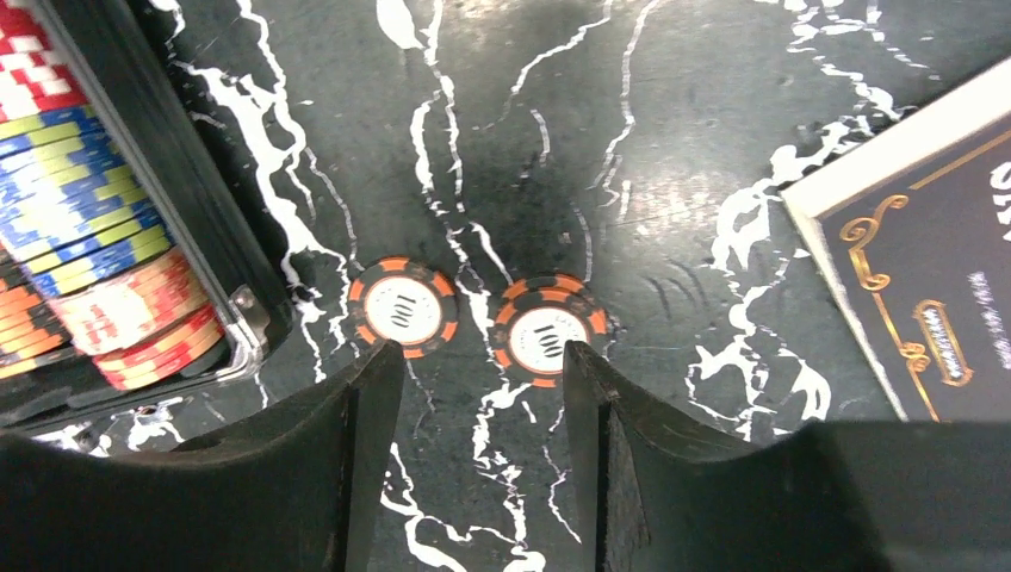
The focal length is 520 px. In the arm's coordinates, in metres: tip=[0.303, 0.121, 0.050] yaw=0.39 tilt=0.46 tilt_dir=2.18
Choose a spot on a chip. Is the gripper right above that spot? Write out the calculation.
Chip: pixel (402, 297)
Going straight down, the gripper lands at: (494, 296)
Offset right in the picture ≈ -0.033 m
Offset up in the picture ≈ -0.001 m
Picture right, in the arm's axes = (cos(yaw), sin(yaw)) = (cos(0.39), sin(0.39)) = (0.925, 0.380)
Picture up, in the arm's axes = (-sin(yaw), cos(yaw)) = (-0.380, 0.925)
Move = offset right * picture right + offset up * picture up = -0.033 * (0.925, 0.380) + (-0.001) * (-0.380, 0.925) = (-0.030, -0.013) m
Goal = tip + move = (0.303, 0.121) + (-0.030, -0.013) = (0.273, 0.108) m
Distance to move = sqrt((-0.030)^2 + (-0.013)^2) = 0.033 m
Lined up (within 0.02 m)? 0.033 >= 0.02, so no
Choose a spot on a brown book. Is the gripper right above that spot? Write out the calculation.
Brown book: pixel (900, 213)
Going straight down, the gripper lands at: (494, 296)
Offset right in the picture ≈ 0.115 m
Offset up in the picture ≈ 0.039 m
Picture right, in the arm's axes = (cos(yaw), sin(yaw)) = (cos(0.39), sin(0.39)) = (0.925, 0.380)
Picture up, in the arm's axes = (-sin(yaw), cos(yaw)) = (-0.380, 0.925)
Move = offset right * picture right + offset up * picture up = 0.115 * (0.925, 0.380) + 0.039 * (-0.380, 0.925) = (0.092, 0.080) m
Goal = tip + move = (0.303, 0.121) + (0.092, 0.080) = (0.395, 0.201) m
Distance to move = sqrt(0.092^2 + 0.080^2) = 0.122 m
Lined up (within 0.02 m)? 0.122 >= 0.02, so no
